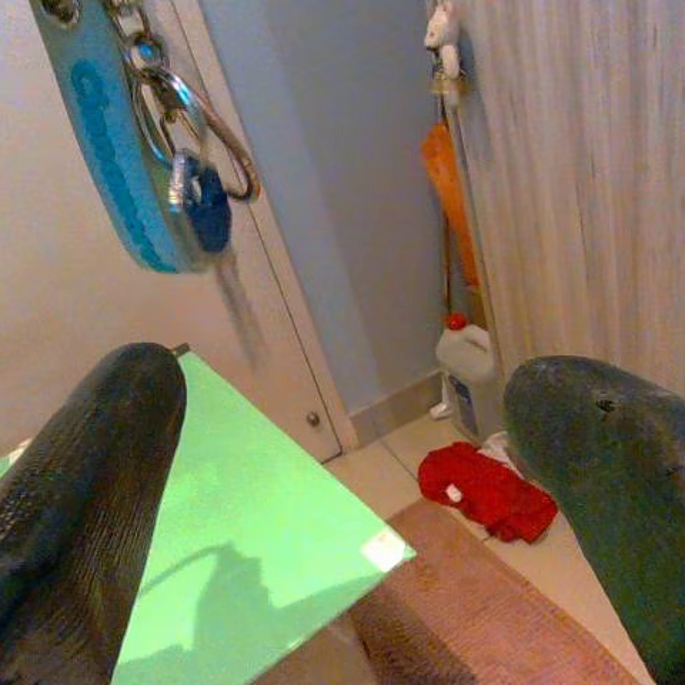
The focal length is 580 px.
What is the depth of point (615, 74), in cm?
50.9
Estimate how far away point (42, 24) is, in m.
0.100
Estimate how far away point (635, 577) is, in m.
0.074
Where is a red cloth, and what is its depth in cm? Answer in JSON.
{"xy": [484, 490], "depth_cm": 102.6}
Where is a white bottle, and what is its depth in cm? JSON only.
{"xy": [473, 373], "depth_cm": 105.2}
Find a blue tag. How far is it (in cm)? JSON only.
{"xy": [124, 144], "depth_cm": 11.1}
